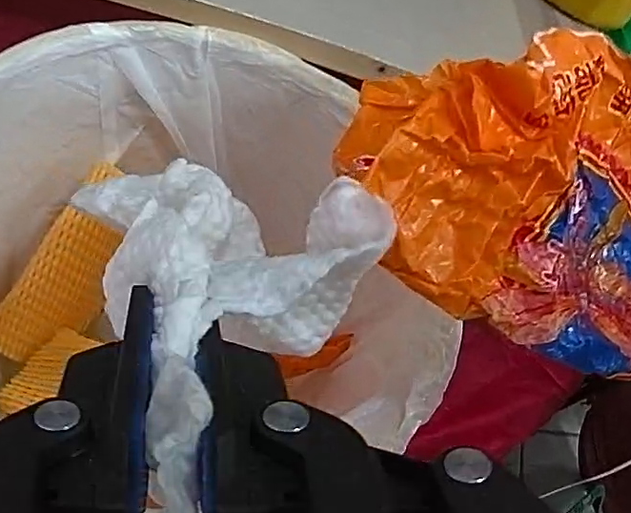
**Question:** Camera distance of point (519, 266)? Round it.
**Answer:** I'd say 14 cm.

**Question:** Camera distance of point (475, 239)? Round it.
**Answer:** I'd say 14 cm.

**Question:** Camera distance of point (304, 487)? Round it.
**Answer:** I'd say 7 cm.

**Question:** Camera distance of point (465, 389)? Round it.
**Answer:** I'd say 75 cm.

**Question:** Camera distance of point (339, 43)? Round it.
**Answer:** I'd say 30 cm.

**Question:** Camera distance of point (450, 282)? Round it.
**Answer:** I'd say 14 cm.

